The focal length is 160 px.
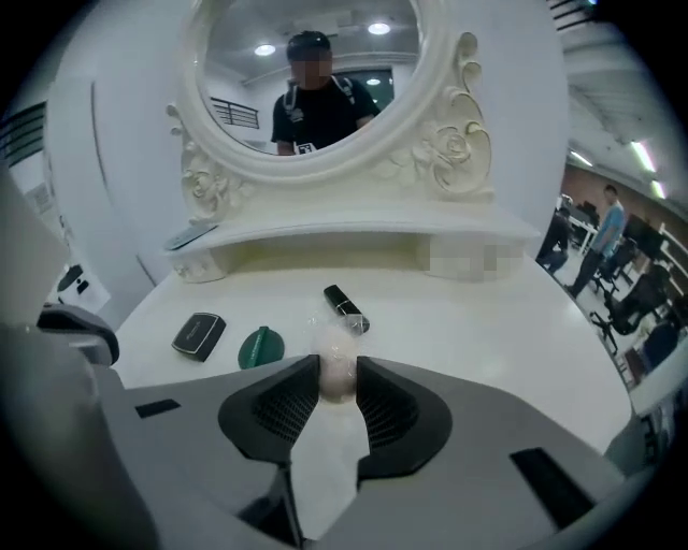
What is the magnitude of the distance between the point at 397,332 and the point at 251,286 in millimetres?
247

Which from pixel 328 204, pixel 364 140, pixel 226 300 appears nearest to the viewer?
pixel 364 140

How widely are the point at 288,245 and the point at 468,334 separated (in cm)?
35.7

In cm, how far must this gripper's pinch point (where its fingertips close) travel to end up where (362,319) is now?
6.7

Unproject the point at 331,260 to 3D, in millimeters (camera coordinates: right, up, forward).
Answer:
(-19, 29, 303)

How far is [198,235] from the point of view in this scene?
27.0 centimetres

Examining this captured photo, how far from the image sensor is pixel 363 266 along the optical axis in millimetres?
276

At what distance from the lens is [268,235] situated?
0.727 ft

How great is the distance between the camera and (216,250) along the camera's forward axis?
0.902 ft

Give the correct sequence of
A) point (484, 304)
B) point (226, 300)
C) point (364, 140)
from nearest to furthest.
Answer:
point (484, 304)
point (364, 140)
point (226, 300)

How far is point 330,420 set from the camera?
0.356 feet

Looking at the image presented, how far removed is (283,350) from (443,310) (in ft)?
0.645

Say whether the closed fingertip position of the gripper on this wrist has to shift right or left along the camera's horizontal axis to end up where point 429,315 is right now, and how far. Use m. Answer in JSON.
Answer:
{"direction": "right", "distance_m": 0.114}

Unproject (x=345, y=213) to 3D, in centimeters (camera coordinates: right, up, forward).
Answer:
(0.6, 9.9, 24.6)

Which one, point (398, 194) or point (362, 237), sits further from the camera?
point (362, 237)

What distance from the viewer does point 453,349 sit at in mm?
142

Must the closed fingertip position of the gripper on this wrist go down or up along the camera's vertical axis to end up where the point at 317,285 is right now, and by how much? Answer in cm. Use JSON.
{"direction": "up", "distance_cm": 3.9}

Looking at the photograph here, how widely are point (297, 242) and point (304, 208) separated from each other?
3.03 inches

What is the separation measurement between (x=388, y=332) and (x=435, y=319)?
0.061 metres

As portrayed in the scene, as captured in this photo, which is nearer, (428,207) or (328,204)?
(428,207)

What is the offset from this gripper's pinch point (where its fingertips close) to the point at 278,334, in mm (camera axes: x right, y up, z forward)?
(-67, -16, 71)

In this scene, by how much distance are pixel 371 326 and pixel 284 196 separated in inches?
11.17

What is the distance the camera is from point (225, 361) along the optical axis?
156 millimetres

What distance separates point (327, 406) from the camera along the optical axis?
12.0 centimetres

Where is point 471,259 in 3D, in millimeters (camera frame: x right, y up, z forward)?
(185, 24, 196)

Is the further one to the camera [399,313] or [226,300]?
[226,300]

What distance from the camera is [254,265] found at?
32.2cm
